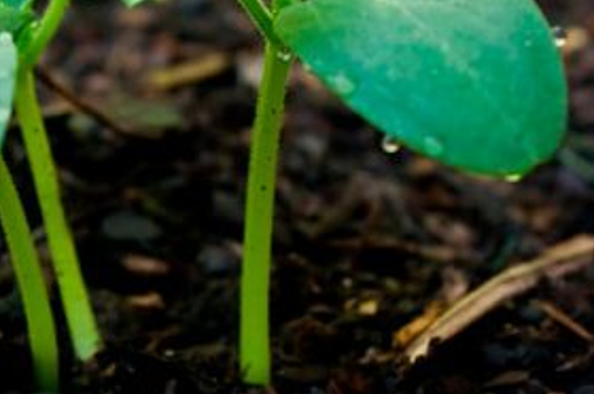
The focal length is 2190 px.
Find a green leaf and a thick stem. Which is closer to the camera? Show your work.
Green leaf: at (440, 60), depth ≈ 27.5 cm
Thick stem: at (259, 221), depth ≈ 31.3 cm
Compare the depths: 27.5 < 31.3
Closer to the camera: green leaf
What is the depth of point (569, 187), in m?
0.406
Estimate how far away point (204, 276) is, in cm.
36.3
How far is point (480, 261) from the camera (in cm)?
37.6
